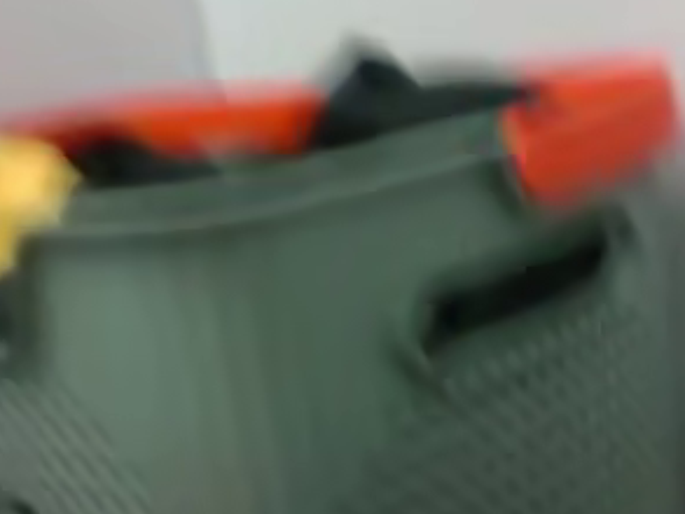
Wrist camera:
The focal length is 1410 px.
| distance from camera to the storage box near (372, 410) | 42 centimetres |
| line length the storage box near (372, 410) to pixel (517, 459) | 7 centimetres |
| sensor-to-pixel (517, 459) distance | 47 centimetres |
